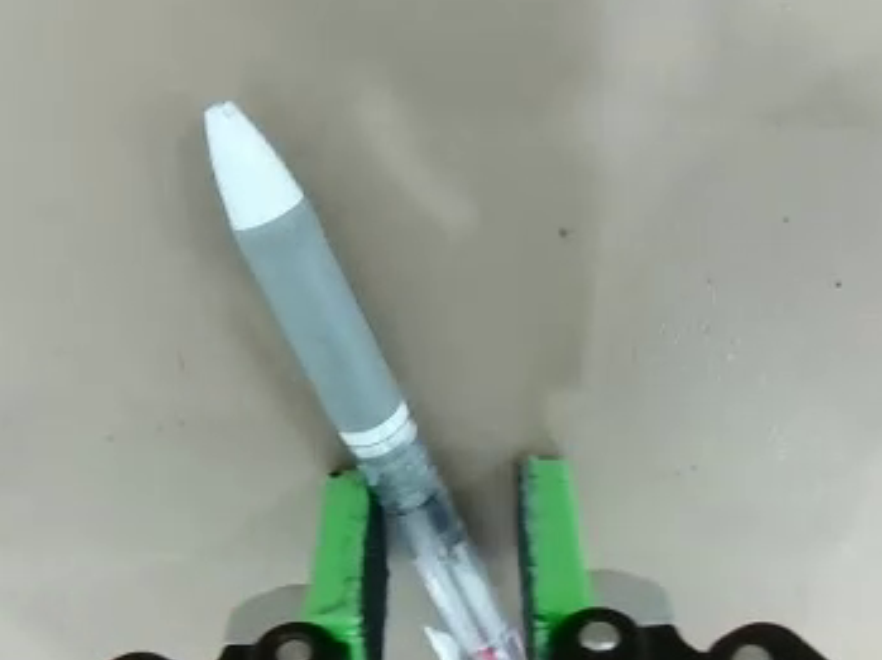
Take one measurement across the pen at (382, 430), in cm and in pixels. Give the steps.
Real size ≈ 1.0 cm
Edge pixels: (350, 447), (411, 417)
Size in pixels = √((411 - 350)² + (447 - 417)²) = 68 px
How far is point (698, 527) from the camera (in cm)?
15.8
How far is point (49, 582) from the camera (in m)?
0.163
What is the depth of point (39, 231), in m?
0.129
